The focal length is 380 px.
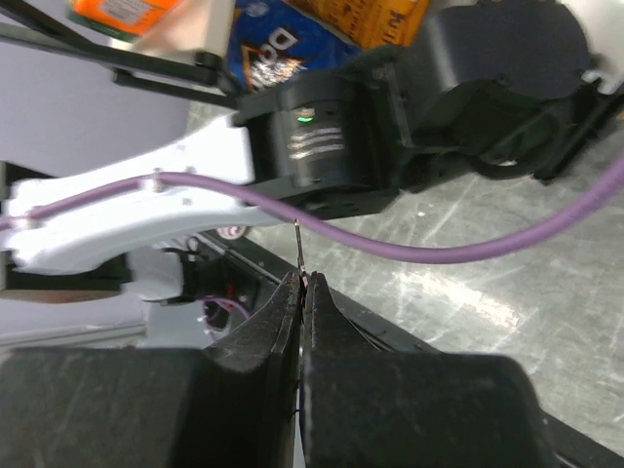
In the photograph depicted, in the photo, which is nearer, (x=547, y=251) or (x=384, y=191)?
(x=384, y=191)

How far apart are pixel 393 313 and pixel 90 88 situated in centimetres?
67.4

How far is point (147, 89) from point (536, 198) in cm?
47.1

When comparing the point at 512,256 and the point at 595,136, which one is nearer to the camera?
the point at 595,136

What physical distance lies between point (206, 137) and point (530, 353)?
34.1 cm

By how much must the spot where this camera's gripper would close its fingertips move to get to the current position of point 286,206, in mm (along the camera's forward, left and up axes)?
(55, 12, 32)

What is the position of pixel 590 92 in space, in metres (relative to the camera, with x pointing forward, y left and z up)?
(0.220, -0.157, 0.081)

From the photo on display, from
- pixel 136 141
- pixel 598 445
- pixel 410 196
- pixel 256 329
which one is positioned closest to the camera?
pixel 256 329

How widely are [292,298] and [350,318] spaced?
408 millimetres

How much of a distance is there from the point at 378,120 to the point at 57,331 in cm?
88.9

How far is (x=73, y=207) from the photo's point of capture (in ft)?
0.794

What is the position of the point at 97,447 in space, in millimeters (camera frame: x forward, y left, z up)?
(29, 17, -16)

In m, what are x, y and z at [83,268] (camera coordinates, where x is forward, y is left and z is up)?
(0.285, 0.177, -0.027)

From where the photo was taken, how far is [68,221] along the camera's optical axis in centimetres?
24.4

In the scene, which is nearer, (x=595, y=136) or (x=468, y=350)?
(x=595, y=136)

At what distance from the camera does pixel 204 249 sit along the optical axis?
730 millimetres

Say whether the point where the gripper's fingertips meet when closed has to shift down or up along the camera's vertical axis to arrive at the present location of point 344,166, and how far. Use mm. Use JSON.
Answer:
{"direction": "up", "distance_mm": 52}

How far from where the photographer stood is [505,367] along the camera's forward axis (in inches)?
1.30

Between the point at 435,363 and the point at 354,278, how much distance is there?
18.53 inches

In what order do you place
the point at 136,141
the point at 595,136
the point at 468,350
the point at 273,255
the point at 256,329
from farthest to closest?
the point at 136,141, the point at 273,255, the point at 468,350, the point at 595,136, the point at 256,329

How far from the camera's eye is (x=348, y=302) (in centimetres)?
50.7

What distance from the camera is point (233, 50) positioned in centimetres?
52.3

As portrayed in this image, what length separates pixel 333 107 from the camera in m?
0.205

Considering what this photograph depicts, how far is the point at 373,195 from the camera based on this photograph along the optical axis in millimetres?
210

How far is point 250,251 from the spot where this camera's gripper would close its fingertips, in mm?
517

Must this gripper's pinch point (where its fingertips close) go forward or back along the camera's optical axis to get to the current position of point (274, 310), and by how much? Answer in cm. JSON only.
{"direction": "back", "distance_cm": 4.7}

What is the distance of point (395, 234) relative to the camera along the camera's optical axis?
0.461 meters
